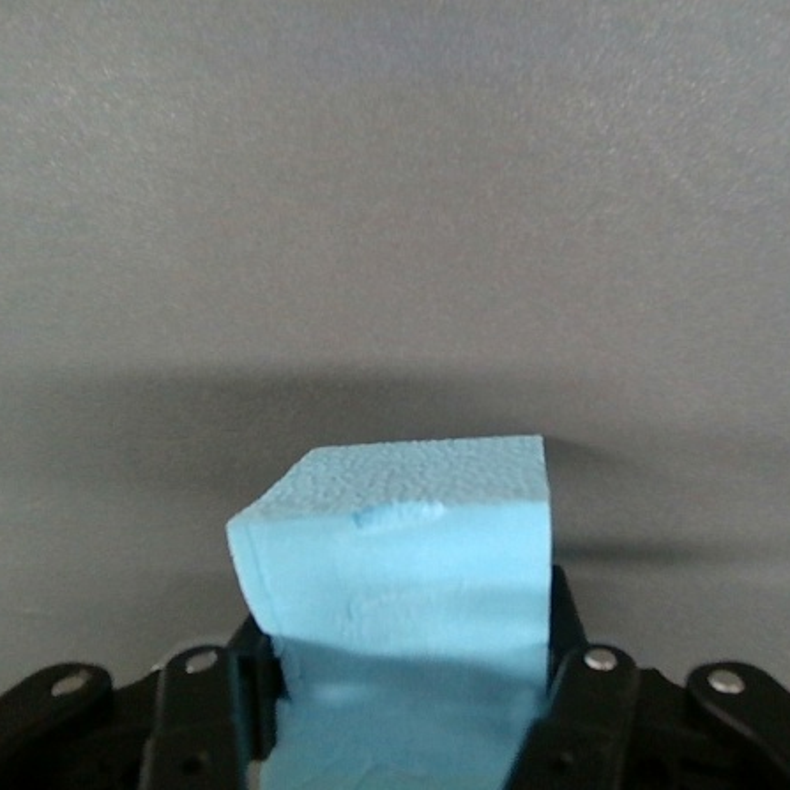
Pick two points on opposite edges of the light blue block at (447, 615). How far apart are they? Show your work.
True span ≈ 5.3 cm
Opposite edges: (261, 625), (549, 610)
Span in pixels = √((549 − 261)² + (625 − 610)²) = 288 px
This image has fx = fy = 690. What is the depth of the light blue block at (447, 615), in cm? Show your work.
Distance = focal length × true span ÷ span in pixels = 690 × 5.3 ÷ 288 = 12.7 cm
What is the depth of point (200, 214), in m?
0.171
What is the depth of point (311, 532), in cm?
12.1
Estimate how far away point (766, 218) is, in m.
0.158
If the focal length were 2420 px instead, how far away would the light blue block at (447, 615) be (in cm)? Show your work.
Distance = focal length × true span ÷ span in pixels = 2420 × 5.3 ÷ 288 = 44.5 cm
